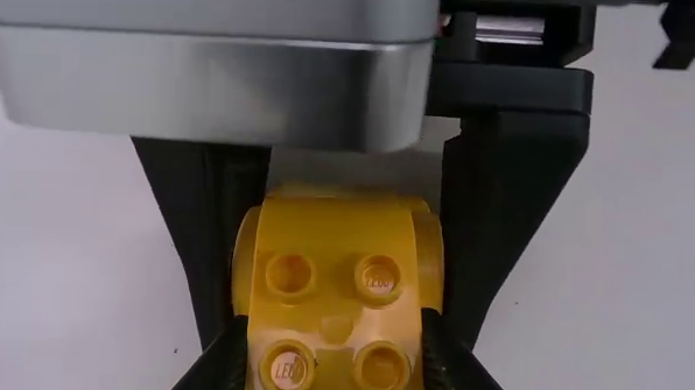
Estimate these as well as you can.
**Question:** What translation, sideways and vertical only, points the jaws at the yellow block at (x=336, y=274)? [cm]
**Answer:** Right by 0.0 centimetres, up by 1.8 centimetres

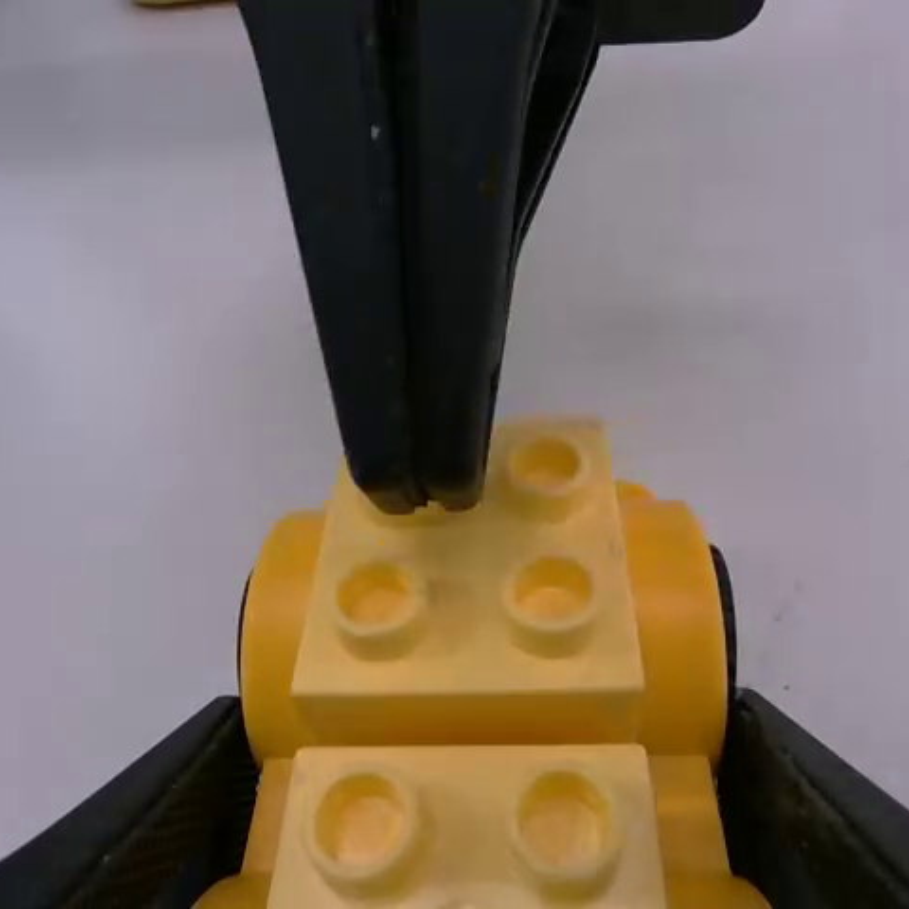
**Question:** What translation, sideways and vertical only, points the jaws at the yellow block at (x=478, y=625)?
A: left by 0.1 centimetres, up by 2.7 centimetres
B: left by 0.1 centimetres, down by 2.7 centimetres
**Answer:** A: left by 0.1 centimetres, up by 2.7 centimetres

